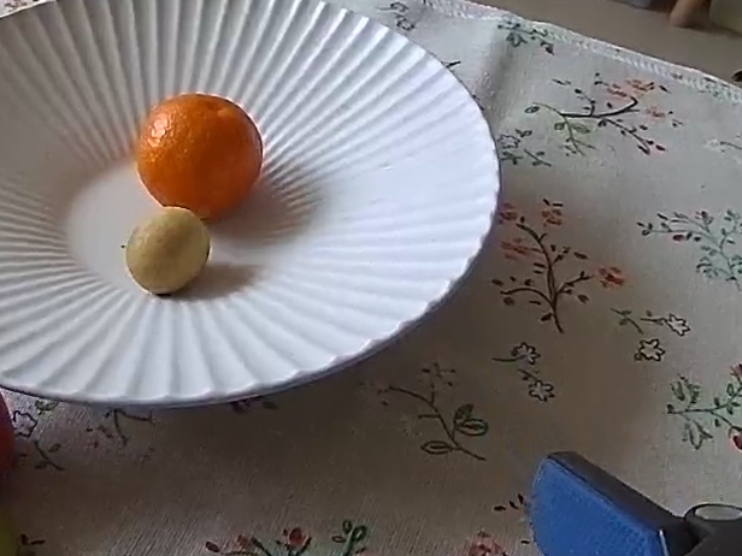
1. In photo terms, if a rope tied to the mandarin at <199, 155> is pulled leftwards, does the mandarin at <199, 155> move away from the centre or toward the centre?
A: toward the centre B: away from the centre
B
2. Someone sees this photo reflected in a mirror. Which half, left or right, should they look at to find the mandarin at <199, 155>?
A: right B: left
A
